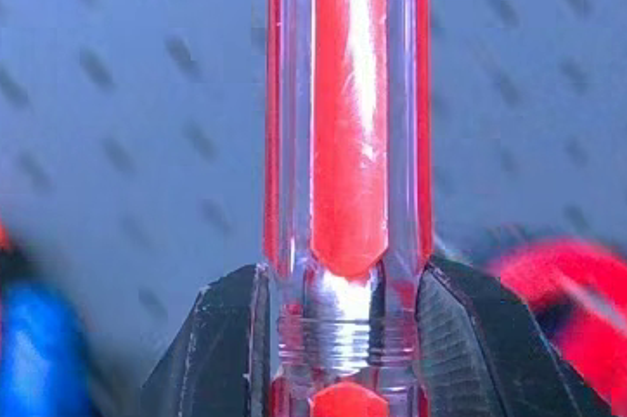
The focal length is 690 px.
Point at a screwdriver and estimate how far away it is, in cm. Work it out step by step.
Pixel: (349, 118)
Opposite edges: (265, 228), (432, 228)
Size in pixels = 432 - 265 = 167 px
Physical size ≈ 2.5 cm
Distance from the camera = focal length * physical size / size in pixels = 690 * 2.5 / 167 = 10.3 cm
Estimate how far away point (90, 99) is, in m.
0.203
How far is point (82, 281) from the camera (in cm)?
22.0
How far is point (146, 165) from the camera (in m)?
0.212
